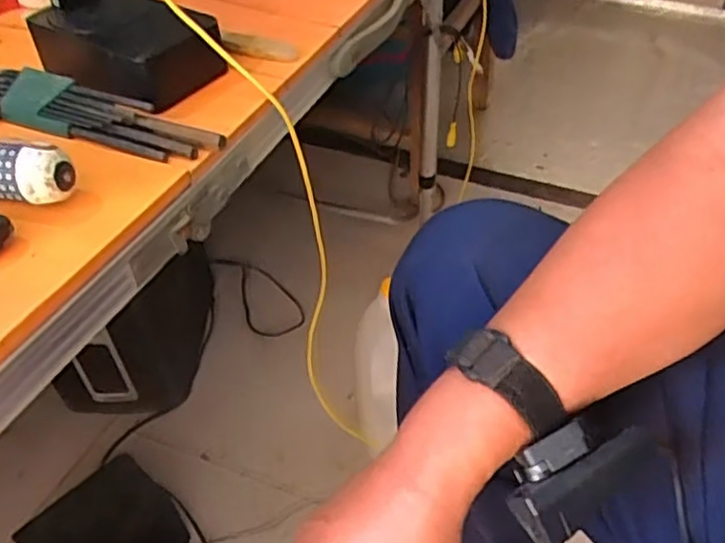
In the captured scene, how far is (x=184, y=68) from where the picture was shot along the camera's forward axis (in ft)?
1.534

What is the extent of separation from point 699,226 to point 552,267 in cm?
6.7

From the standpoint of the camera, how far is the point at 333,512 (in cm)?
32.3

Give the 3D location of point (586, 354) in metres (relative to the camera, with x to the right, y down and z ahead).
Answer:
(0.106, 0.039, 0.306)

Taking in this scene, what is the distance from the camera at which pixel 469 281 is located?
40.2 cm

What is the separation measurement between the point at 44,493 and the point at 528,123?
1.162 metres

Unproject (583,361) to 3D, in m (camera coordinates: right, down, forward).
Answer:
(0.105, 0.043, 0.307)

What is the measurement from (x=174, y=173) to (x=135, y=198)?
0.031 metres

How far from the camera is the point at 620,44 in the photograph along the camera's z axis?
164.5cm

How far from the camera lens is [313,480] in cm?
83.1

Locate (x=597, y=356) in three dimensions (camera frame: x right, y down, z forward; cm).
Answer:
(11.1, 4.0, 30.6)

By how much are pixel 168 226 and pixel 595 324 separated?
25.1 centimetres

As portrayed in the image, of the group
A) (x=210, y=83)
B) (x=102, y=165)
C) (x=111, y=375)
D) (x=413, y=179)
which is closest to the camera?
(x=102, y=165)

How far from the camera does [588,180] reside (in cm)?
128.7

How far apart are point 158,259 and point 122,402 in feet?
1.845

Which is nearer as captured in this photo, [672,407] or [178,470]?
[672,407]

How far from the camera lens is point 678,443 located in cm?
35.1

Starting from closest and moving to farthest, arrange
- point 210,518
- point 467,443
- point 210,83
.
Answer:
point 467,443
point 210,83
point 210,518

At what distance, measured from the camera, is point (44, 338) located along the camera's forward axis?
0.343 meters

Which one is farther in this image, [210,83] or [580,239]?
[210,83]

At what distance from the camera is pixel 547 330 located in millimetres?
306

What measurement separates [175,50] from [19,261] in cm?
17.6

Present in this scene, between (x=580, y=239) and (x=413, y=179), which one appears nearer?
(x=580, y=239)
